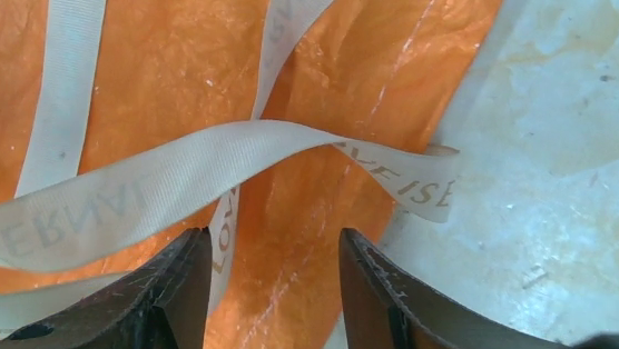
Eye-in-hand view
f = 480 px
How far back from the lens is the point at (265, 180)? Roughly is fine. approximately 17cm
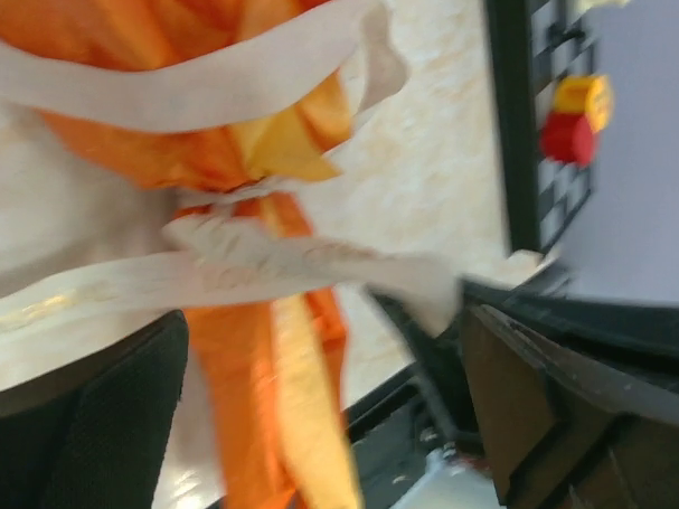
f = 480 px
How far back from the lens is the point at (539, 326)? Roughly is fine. approximately 16cm
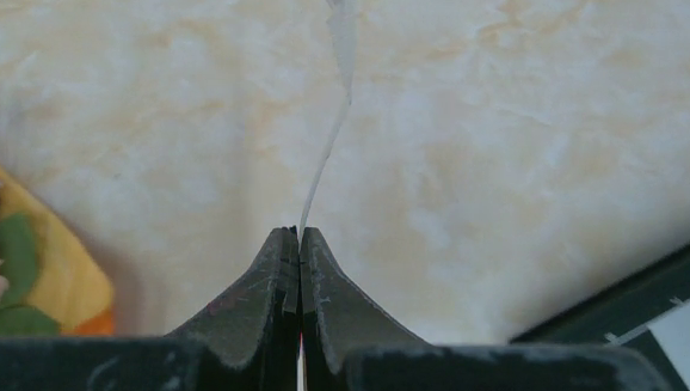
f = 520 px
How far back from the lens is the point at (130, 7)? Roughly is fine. approximately 31cm
